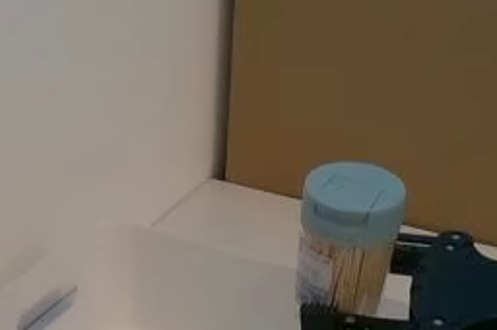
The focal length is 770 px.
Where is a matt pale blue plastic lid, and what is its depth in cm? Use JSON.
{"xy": [352, 200], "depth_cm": 37.3}
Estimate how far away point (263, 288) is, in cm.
62.2
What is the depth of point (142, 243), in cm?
66.4
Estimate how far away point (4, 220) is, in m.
0.662
